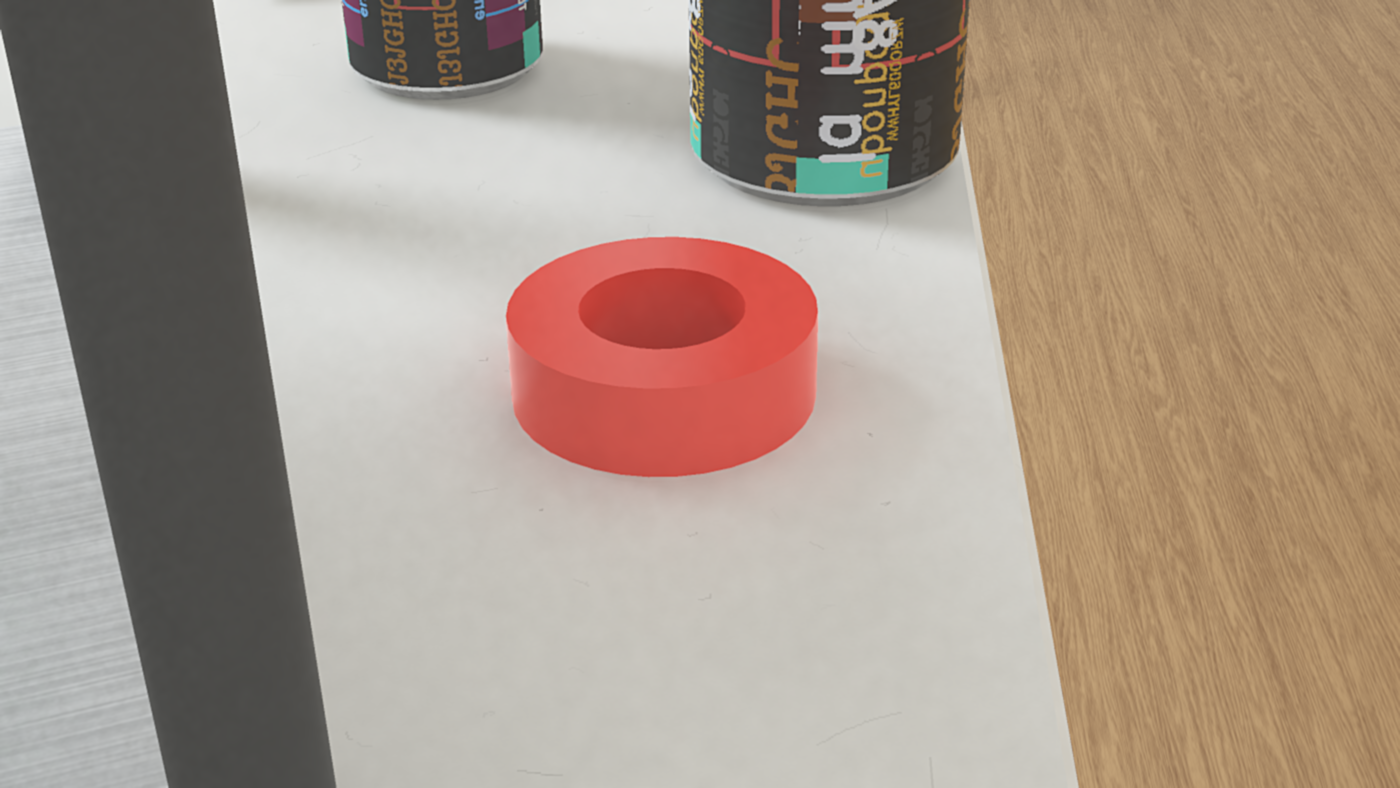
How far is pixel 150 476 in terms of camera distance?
7.75 inches

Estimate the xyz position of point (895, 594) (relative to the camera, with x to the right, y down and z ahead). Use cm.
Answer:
(3.2, 3.3, 30.5)

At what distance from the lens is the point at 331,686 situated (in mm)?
287

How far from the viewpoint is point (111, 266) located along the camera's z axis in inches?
7.22

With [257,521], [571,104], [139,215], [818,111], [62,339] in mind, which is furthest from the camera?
[571,104]

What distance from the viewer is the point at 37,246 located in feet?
1.271

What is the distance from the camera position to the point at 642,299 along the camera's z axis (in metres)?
0.367

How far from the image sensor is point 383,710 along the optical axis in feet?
0.925

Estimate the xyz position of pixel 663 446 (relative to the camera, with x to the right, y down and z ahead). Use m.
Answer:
(-0.007, 0.009, 0.332)

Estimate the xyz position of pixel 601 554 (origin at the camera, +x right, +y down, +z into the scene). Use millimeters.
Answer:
(-17, 28, 315)

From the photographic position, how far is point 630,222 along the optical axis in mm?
424

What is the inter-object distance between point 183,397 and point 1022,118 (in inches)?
88.37

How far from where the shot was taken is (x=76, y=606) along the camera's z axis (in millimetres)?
283

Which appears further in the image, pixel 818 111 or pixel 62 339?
pixel 818 111

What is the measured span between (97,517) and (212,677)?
0.102 m

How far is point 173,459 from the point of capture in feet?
0.642

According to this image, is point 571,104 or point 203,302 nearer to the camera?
point 203,302

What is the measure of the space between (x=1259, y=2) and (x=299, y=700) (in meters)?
2.712

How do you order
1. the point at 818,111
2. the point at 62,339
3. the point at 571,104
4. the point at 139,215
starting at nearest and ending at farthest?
the point at 139,215, the point at 62,339, the point at 818,111, the point at 571,104

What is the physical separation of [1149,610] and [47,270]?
1246 millimetres

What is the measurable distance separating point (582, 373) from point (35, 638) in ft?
0.339

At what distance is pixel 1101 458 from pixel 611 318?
1383 mm
